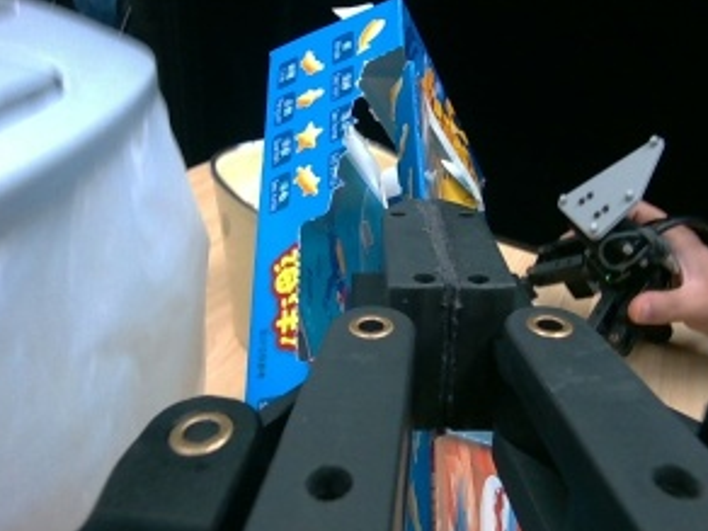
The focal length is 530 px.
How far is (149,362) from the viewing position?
4.53 inches

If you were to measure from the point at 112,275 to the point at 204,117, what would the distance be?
1.643 metres

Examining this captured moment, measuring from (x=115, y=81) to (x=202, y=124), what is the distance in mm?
1621

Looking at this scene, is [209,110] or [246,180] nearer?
[246,180]

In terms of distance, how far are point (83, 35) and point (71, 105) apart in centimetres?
4.8

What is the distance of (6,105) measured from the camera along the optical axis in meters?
0.087

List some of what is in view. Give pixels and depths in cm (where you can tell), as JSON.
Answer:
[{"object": "blue box", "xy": [323, 209]}, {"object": "bin", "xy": [8, 294], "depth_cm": 7.3}]

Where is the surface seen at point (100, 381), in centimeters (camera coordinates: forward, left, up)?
(9.6, 4.5, -2.1)

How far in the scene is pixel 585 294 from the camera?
43.0 centimetres

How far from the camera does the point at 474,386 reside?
0.090m

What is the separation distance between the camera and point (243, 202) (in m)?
0.332

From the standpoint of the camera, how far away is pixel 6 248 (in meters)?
0.072

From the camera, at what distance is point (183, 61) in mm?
1510

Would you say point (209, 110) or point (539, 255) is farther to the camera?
point (209, 110)

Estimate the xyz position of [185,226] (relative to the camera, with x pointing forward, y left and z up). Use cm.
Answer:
(13.5, 4.2, 1.0)

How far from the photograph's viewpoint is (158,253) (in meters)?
0.118

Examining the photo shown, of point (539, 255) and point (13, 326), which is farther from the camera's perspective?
point (539, 255)

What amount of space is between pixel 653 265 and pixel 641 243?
2.1 cm
